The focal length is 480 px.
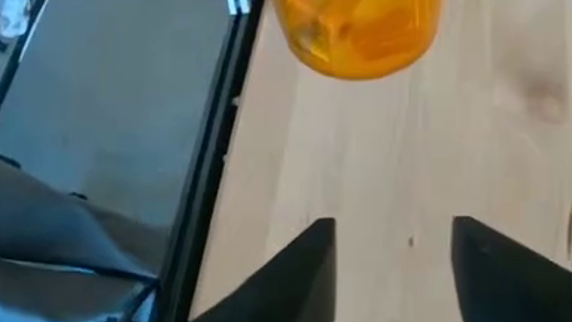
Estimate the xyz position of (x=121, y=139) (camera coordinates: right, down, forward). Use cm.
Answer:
(-50.5, -6.9, 158.5)

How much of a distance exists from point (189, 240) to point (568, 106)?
0.854 feet

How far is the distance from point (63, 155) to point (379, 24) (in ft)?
5.716

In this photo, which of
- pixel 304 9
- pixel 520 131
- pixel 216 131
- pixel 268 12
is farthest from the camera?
pixel 268 12

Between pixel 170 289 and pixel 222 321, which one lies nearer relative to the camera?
pixel 222 321

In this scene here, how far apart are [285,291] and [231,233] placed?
26.8 centimetres

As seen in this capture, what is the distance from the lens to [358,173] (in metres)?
0.311

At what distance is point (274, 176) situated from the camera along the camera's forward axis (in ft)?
1.111

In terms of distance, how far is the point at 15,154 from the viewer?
5.830 ft

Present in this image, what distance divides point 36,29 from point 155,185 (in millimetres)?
1085

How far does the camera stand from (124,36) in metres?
1.807

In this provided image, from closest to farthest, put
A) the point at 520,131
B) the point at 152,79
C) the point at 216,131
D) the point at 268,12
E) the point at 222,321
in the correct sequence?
the point at 222,321
the point at 520,131
the point at 216,131
the point at 268,12
the point at 152,79

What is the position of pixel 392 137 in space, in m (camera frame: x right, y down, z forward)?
(0.071, -0.015, 0.310)

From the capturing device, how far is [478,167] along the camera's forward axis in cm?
27.6

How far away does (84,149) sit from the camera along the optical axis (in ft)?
5.375

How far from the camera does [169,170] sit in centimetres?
143.8

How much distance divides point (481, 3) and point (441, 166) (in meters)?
0.126

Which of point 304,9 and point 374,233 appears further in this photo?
point 374,233

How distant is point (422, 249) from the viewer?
27.2cm

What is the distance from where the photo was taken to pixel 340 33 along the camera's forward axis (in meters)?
0.090

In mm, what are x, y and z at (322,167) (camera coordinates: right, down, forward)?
(26, 4, 324)

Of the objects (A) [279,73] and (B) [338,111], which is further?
(A) [279,73]

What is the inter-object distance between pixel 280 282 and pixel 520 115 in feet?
0.836
